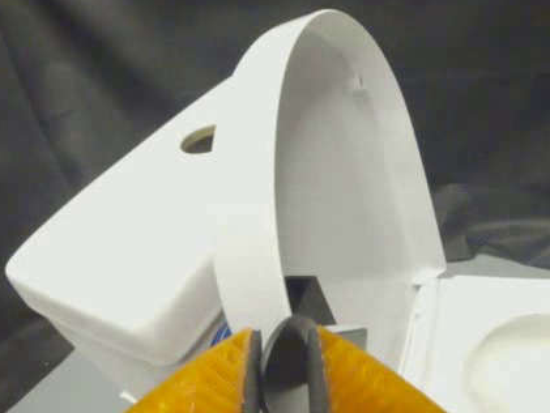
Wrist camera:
* **distance camera to pixel (184, 26):** 840mm
* **spatial distance pixel (162, 38) to pixel (515, 315):** 913mm
* **larger camera distance pixel (128, 46) or pixel (177, 399):** Pixel (128, 46)
* **distance from pixel (486, 354) to pixel (184, 26):** 905mm
